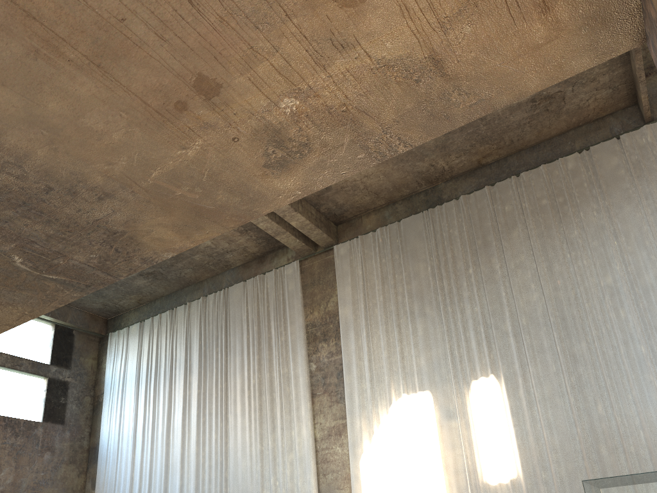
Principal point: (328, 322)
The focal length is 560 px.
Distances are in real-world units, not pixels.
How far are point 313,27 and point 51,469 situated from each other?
16.6m

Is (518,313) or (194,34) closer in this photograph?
(194,34)

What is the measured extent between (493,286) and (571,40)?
8845 mm

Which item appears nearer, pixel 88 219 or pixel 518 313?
pixel 88 219

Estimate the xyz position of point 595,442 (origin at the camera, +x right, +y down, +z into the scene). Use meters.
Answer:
(4.66, 2.09, 9.86)

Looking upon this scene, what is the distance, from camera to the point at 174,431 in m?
15.5

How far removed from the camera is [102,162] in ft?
12.6

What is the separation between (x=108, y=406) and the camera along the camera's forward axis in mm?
17392

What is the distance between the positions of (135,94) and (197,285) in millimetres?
14093

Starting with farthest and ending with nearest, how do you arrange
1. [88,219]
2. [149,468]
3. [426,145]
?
[149,468]
[426,145]
[88,219]

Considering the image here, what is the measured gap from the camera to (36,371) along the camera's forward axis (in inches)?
661

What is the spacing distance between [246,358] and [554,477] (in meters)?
8.09

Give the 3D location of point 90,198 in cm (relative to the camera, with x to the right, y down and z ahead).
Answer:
(-177, -92, 419)

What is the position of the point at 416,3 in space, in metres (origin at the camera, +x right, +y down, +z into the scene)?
(0.45, -1.64, 2.90)

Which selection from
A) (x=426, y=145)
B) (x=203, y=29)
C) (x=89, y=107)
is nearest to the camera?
(x=203, y=29)

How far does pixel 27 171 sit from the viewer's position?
3.87m

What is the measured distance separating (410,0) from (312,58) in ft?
1.99

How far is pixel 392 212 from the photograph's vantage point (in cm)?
1393

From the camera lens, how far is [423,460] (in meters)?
11.4

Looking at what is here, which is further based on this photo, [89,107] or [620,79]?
[620,79]

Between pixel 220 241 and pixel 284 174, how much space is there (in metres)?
11.4

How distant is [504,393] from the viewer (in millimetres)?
11002

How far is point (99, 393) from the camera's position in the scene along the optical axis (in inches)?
715
